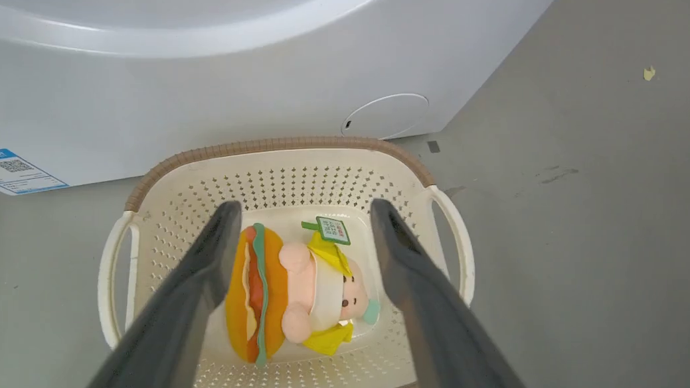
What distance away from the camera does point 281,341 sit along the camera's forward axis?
34.4cm

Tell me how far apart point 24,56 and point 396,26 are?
0.302 metres

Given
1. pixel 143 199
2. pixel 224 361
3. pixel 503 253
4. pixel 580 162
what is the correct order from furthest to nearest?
pixel 580 162 → pixel 503 253 → pixel 224 361 → pixel 143 199

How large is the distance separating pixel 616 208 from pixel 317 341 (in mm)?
556

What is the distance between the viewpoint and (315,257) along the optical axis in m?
0.374

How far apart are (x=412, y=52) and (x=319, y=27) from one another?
0.344ft

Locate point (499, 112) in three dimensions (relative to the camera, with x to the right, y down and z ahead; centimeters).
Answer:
(27.3, -14.4, 60.5)

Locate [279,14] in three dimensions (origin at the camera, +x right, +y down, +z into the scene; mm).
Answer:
(-54, -148, 270)

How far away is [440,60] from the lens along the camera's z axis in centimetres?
35.9

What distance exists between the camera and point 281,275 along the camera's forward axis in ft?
1.162

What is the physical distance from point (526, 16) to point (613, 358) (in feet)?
1.532

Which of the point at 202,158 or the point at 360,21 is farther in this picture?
the point at 202,158

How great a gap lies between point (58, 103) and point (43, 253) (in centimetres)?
25.8

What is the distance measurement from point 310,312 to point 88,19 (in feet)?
1.092

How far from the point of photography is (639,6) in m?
0.768

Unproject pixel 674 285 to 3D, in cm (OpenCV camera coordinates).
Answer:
(52.1, 14.5, 52.1)

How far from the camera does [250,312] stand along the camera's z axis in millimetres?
339

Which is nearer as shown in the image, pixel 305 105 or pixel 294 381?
pixel 294 381

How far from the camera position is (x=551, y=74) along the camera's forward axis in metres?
0.655

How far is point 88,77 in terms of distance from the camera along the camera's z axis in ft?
0.850

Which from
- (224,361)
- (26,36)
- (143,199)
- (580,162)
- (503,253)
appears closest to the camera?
(26,36)

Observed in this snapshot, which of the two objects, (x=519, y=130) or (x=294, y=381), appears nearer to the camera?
(x=294, y=381)

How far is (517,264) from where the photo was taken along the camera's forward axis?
50.5 centimetres
